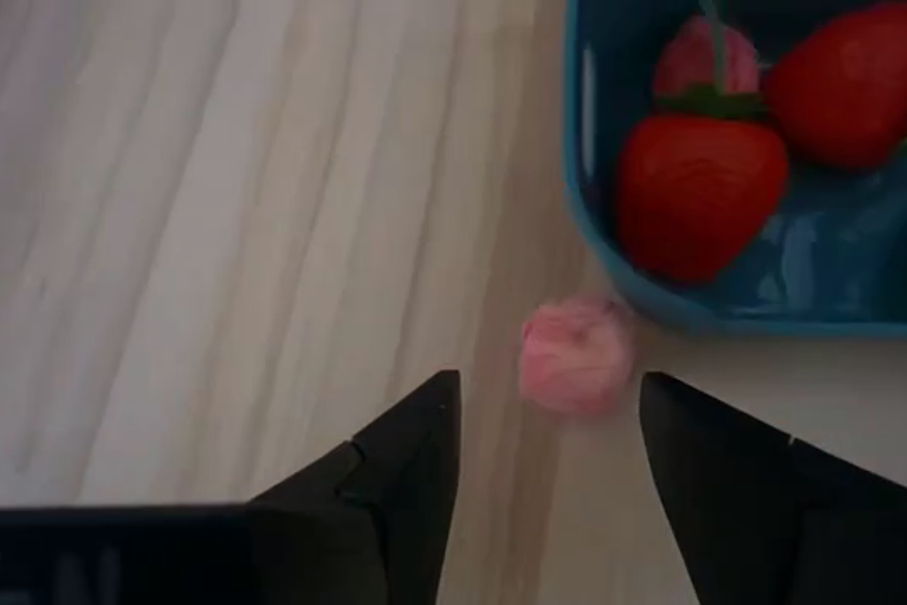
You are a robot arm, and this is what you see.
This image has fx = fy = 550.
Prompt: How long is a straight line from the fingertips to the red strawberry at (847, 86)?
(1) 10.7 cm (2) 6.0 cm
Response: (1)

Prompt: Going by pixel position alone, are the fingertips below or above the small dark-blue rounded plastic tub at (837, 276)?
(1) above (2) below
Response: (2)

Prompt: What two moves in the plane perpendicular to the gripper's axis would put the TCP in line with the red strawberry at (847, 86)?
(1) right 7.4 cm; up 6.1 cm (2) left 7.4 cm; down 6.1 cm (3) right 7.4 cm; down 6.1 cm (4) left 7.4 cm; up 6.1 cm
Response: (1)

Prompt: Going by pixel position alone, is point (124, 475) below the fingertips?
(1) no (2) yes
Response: (2)

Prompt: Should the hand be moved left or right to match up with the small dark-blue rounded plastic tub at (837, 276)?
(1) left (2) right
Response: (2)

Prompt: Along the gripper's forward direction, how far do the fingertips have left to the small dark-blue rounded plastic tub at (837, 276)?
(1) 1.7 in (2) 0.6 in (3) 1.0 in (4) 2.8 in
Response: (1)

